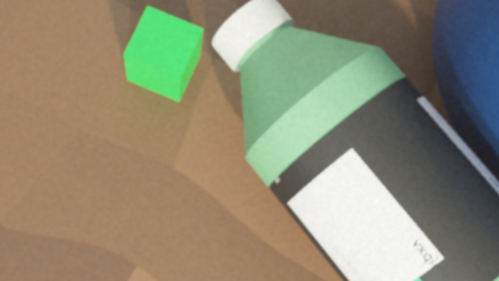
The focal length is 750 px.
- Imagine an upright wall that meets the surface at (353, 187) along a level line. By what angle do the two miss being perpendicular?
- 32°
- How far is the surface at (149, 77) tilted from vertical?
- 0°
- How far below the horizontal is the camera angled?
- 74°
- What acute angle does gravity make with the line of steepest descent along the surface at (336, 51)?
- 49°
